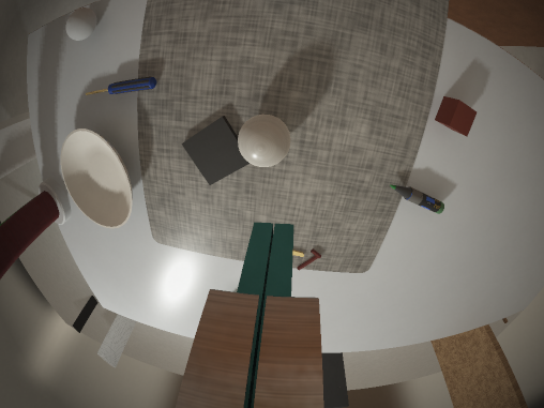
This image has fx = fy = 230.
Question: Would the bowl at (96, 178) remain out ahead of the end effector after it moves 20 cm forward?
Answer: nope

Question: Along the approach axis only, how far from the fingertips to the tile at (215, 151)? In centimetres, please.
Answer: 12.0

Question: Left or right: which way must the jaws travel to line up with the bowl?
Answer: left

Question: Along the gripper's axis, how far is the hex key at (311, 259) ahead of the jaws? In centimetres, please.
Answer: 11.8

Question: What lateral correction lines the TCP up with the tile at (215, 151)? In centimetres, please. Count right as positive.
Answer: -7.4

